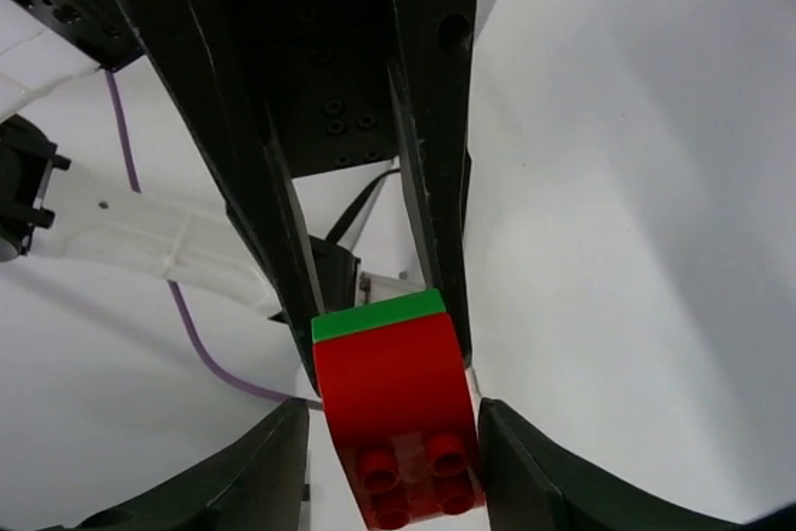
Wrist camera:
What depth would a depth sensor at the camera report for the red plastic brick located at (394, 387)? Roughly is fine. 5 inches
